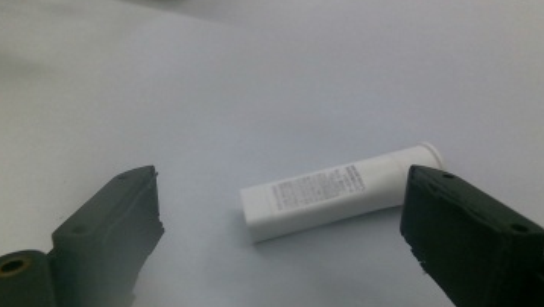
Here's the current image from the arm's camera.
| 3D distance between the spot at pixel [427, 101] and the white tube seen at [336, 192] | 102 millimetres |
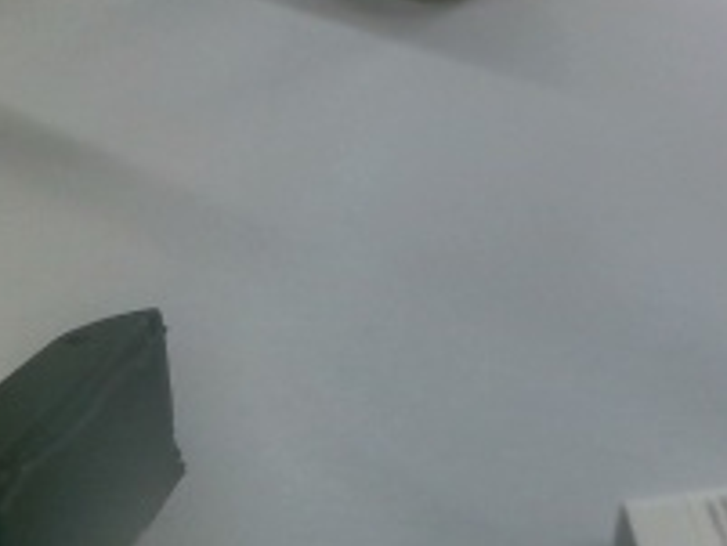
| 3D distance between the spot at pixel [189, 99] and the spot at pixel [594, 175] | 139 millimetres |
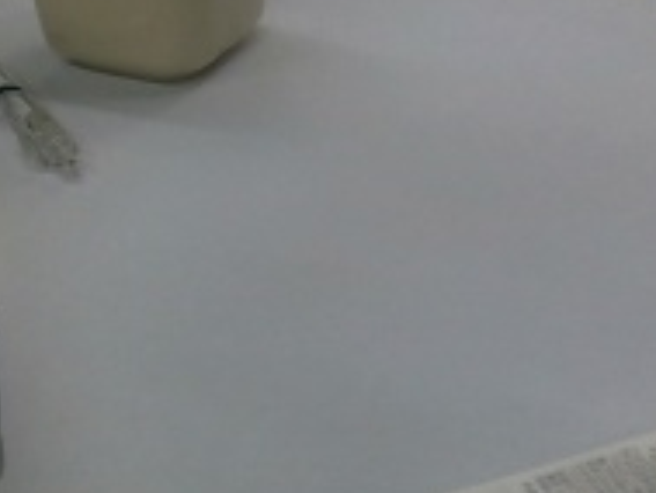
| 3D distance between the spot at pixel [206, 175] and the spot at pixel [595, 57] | 181 millimetres |
